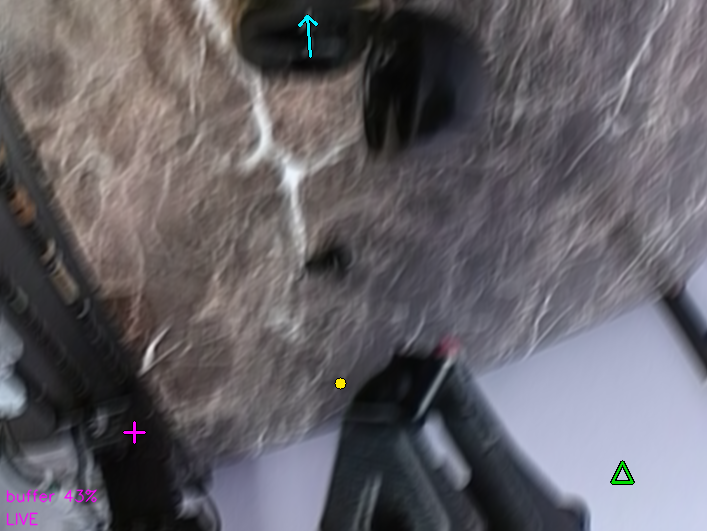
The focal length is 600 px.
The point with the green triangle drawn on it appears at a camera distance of 71.3 centimetres.
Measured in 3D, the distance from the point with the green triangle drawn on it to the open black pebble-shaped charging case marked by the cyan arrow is 80.0 centimetres.
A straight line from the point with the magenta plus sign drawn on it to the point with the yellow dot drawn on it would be 19.4 centimetres long.
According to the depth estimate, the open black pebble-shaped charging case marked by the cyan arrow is 7.3 centimetres from the camera.
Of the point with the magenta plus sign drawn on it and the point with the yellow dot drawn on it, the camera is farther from the point with the yellow dot drawn on it.
